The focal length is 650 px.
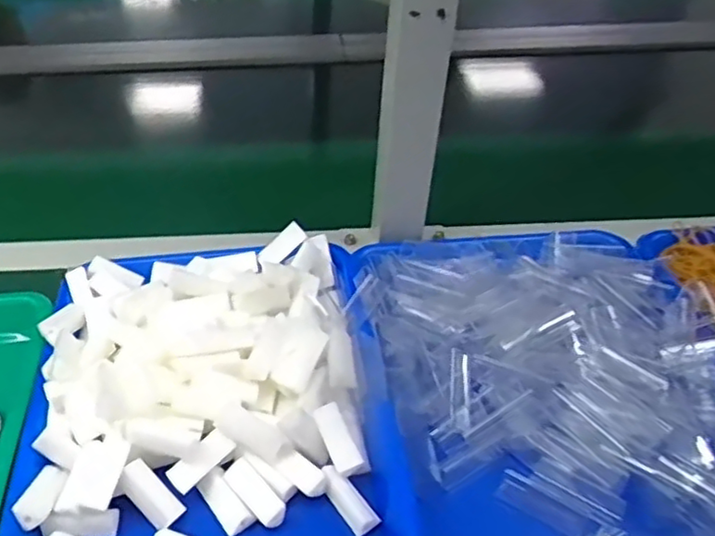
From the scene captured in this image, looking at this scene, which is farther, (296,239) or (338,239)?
(338,239)

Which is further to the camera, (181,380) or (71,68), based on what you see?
(71,68)

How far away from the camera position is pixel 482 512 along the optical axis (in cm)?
42.2

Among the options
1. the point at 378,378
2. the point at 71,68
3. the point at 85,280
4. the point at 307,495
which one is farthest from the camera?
the point at 71,68

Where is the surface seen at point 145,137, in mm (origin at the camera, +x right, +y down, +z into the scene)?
(-799, -486, 2383)

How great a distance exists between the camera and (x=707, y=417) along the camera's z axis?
0.449 metres

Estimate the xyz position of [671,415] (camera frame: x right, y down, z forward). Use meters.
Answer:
(0.199, 0.096, 0.448)

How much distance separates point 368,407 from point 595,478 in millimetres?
146

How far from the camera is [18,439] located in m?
0.416

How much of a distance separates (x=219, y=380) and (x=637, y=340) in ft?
0.945

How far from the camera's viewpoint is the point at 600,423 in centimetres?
43.1

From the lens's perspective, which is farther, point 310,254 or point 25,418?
point 310,254

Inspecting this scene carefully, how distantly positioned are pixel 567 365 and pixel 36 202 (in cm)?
103.0

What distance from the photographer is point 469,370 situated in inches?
18.65

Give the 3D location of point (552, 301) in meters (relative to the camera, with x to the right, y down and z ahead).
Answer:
(0.134, 0.024, 0.481)

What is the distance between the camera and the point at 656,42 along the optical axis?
100.1cm

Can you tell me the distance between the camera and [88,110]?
6.224 feet

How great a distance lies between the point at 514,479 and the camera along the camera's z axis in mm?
432

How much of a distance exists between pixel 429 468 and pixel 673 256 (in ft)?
0.974

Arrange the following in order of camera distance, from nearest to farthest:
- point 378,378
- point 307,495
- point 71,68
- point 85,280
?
point 307,495 → point 378,378 → point 85,280 → point 71,68

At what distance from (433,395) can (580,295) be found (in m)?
0.127

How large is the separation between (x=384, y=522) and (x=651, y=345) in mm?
220

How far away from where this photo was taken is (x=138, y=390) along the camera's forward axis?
419mm
